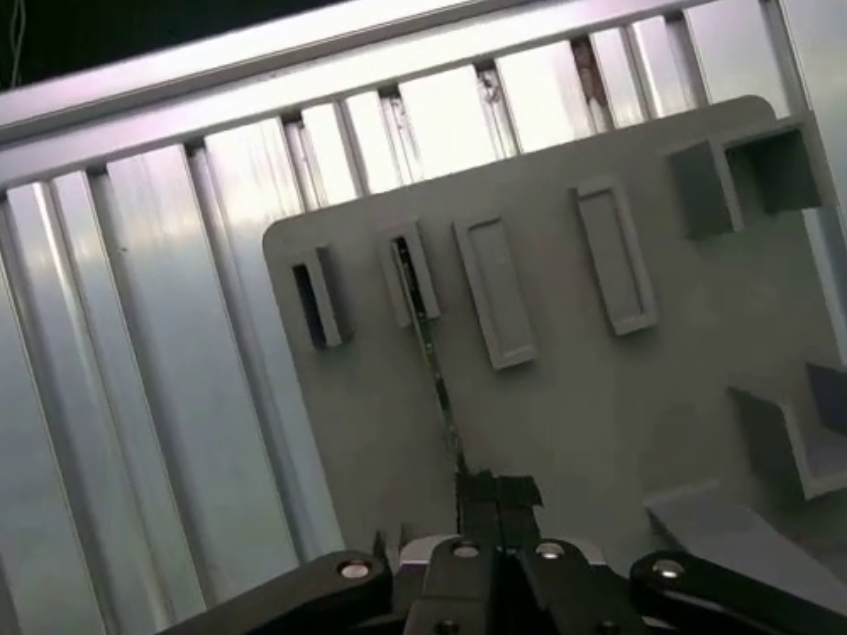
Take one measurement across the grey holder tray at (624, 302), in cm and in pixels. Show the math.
Actual size ~ 20.6 cm
Edges: (327, 476), (833, 342)
Size in pixels = sqrt((833 - 327)**2 + (476 - 342)**2) = 523 px
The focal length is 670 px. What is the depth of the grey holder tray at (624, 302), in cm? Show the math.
Depth = focal length * actual size / size in pixels = 670 * 20.6 / 523 = 26.4 cm
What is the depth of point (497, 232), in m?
0.250
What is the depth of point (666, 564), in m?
0.107
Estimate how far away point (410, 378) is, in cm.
25.8
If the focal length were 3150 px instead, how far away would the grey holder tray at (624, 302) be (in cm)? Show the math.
Depth = focal length * actual size / size in pixels = 3150 * 20.6 / 523 = 124.1 cm
